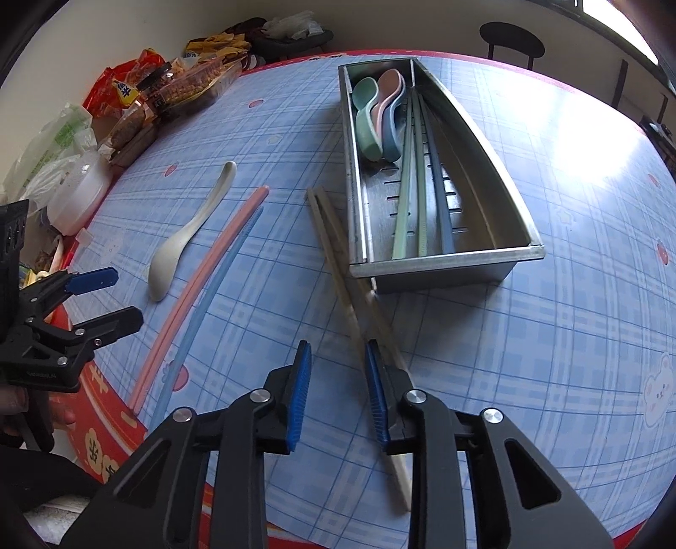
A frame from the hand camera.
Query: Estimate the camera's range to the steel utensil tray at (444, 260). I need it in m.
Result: 0.107m.
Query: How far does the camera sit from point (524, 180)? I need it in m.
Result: 0.160m.
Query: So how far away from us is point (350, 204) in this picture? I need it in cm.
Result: 13.0cm.
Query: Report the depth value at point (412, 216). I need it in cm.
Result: 16.7cm.
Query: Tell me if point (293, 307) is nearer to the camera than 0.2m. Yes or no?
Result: Yes.
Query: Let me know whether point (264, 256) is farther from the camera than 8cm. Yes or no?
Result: Yes.
